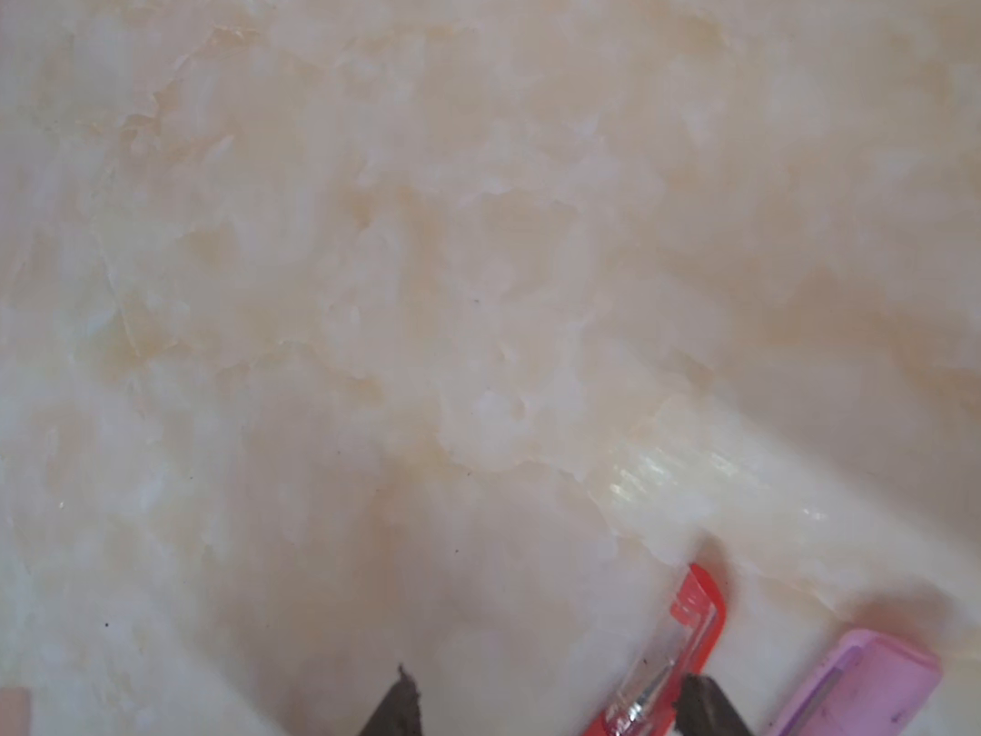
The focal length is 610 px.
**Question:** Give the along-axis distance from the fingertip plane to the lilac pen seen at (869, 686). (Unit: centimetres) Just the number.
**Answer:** 1.9

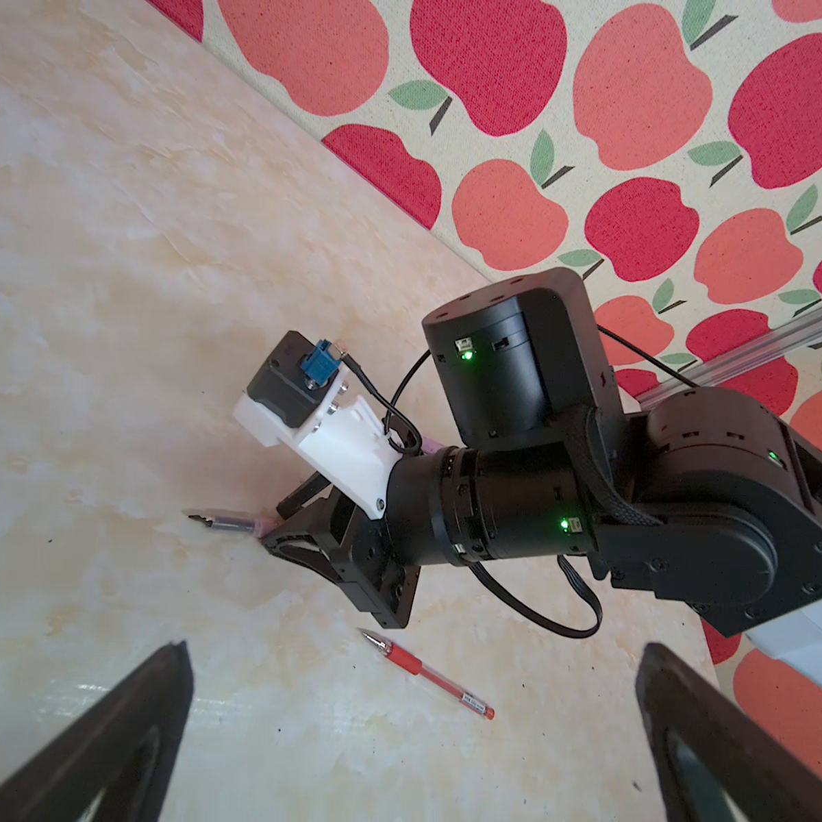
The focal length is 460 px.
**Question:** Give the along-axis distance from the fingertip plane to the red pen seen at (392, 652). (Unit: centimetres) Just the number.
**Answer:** 16.0

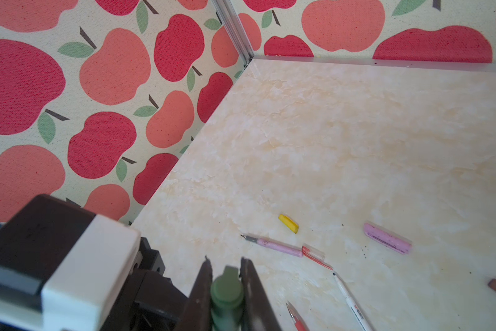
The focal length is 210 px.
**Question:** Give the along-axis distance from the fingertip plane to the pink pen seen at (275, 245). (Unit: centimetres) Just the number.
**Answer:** 20.3

